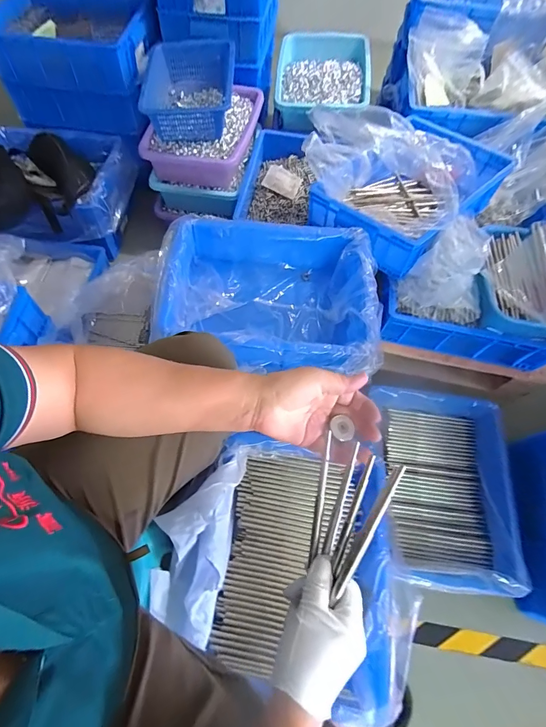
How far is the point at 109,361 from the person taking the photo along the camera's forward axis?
13.40 inches

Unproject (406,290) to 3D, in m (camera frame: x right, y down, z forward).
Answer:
(0.302, -0.163, 0.843)

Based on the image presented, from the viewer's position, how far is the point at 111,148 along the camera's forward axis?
108.6 cm

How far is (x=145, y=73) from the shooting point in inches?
41.05

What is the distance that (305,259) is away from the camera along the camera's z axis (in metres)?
0.850

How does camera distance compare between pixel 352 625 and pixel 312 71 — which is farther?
pixel 312 71

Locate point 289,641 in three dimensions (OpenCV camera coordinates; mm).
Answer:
(13, 246, 286)

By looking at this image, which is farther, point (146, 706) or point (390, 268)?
point (390, 268)

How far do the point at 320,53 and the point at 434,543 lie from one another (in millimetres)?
1527

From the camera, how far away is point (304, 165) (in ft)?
3.708

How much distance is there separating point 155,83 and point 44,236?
563 millimetres

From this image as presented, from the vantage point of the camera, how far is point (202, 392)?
0.341 meters

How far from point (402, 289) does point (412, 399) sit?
0.272m

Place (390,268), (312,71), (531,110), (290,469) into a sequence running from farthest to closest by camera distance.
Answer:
(312,71), (531,110), (390,268), (290,469)

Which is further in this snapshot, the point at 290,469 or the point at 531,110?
the point at 531,110

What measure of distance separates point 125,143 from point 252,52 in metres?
0.453

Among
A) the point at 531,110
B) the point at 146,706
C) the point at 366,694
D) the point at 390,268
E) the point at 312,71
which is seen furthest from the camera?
the point at 312,71

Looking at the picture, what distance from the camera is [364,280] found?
2.378ft

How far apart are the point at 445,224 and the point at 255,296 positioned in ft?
1.402

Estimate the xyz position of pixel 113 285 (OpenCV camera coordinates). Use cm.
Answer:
(-41.6, -19.5, 85.1)

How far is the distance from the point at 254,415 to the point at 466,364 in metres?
0.791

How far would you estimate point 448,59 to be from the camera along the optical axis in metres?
1.055

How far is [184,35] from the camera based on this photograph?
3.205 ft
